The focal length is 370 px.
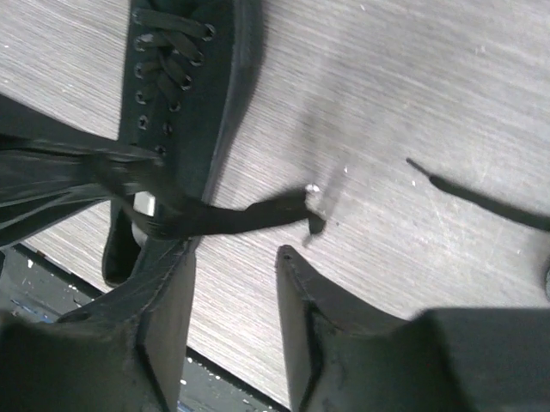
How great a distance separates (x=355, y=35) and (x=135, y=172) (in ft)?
0.555

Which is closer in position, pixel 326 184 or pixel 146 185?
pixel 146 185

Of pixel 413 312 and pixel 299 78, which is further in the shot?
pixel 413 312

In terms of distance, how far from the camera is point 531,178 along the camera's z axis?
0.789 feet

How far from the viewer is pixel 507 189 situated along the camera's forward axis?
0.245 m

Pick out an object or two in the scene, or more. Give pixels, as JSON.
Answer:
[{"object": "trailing lace", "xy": [494, 202]}]

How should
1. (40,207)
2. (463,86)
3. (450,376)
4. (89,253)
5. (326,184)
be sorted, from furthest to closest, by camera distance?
(89,253), (326,184), (463,86), (40,207), (450,376)

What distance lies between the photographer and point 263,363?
1.076ft

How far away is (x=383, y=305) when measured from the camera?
286mm

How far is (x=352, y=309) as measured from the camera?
0.082 meters

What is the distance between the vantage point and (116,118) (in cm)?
29.6

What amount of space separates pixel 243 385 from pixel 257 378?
0.020 metres

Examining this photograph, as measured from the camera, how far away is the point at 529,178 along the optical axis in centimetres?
24.1

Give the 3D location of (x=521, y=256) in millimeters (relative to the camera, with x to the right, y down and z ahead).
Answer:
(159, 33, 254)

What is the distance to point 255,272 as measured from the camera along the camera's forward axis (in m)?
0.305

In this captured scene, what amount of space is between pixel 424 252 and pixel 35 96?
0.343 m

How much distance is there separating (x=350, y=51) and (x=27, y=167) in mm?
203

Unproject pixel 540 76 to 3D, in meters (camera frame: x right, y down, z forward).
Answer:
(0.151, -0.074, 0.225)
